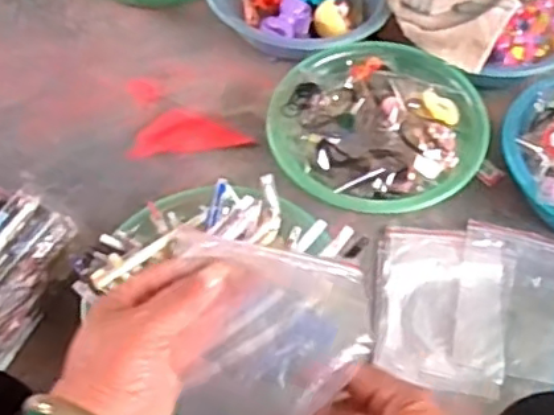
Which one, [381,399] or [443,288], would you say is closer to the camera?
[381,399]

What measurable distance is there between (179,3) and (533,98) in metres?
0.49

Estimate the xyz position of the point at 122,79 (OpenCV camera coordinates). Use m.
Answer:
(-0.188, -0.158, 0.948)

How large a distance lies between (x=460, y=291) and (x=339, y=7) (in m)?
0.40

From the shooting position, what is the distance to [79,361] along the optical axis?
0.41m

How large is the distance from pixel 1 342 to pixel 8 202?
13.8 cm

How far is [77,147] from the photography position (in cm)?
90.0

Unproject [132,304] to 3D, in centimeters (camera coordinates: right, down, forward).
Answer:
(-7.7, 5.3, 42.0)

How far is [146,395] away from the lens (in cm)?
40.4

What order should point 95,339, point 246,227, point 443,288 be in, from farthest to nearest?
point 443,288
point 246,227
point 95,339

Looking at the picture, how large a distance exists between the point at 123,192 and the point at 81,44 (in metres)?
0.24

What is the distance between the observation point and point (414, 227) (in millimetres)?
821

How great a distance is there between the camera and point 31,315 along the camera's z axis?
76.5cm

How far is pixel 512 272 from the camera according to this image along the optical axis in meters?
0.77

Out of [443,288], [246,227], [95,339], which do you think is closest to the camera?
[95,339]

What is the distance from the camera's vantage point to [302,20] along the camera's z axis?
3.109ft

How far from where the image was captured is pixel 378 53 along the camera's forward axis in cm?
87.3

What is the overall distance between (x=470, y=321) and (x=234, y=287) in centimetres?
37.7

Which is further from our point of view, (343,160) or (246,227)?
(343,160)

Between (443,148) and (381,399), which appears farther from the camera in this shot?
(443,148)

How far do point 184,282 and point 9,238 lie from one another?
1.265 feet

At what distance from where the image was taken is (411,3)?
87.0 cm

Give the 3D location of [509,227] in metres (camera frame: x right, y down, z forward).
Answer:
(0.254, 0.022, 0.792)
